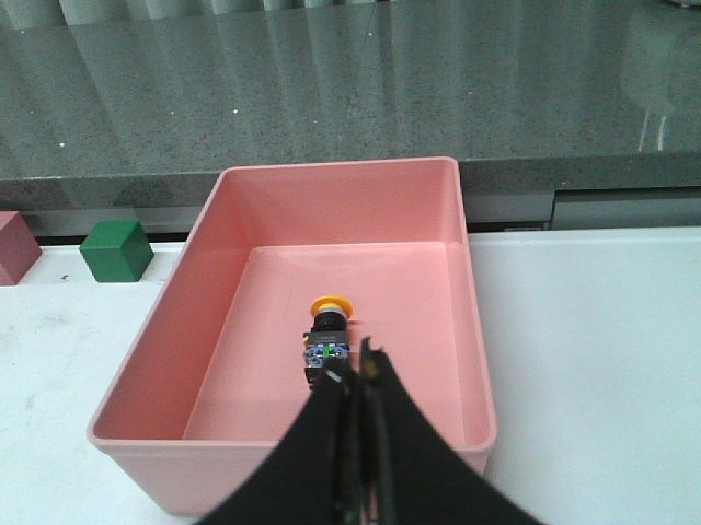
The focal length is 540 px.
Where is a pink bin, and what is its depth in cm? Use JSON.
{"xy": [208, 391], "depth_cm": 45.7}
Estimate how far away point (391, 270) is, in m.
0.557
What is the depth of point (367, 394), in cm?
9.5
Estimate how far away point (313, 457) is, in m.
0.076
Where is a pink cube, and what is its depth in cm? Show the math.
Pixel: (20, 251)
Edge pixels: (20, 217), (20, 279)
Apparent span = 279 - 217 = 62 px
True span: about 7.1 cm
Depth = focal length * true span / apparent span = 540 * 7.1 / 62 = 61.8 cm
